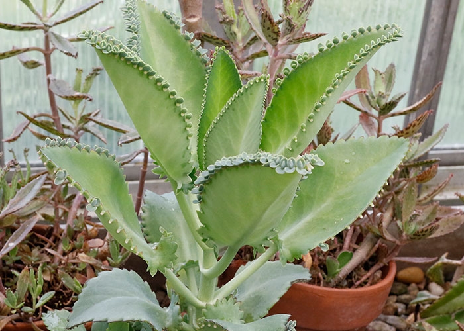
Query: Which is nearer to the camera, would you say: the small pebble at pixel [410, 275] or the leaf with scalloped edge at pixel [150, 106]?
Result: the leaf with scalloped edge
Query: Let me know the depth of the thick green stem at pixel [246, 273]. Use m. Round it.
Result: 0.74 metres
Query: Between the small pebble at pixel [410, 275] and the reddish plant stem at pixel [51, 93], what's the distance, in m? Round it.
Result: 0.58 metres
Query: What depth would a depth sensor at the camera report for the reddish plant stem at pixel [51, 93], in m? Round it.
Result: 0.99 metres
